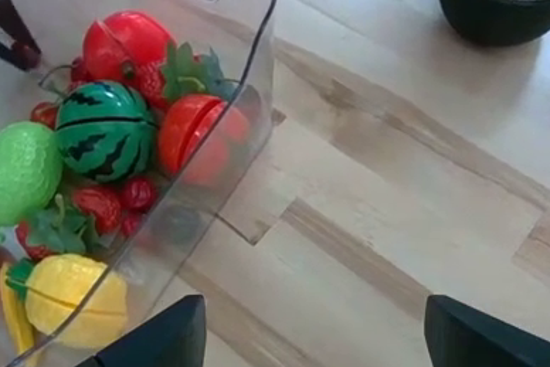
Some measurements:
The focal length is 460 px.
the produce position wrt fingertips	left: 11.6cm / up: 2.1cm / forward: 17.4cm
remaining TCP advance to the tupperware	14.9cm
the tupperware left/right of gripper	left
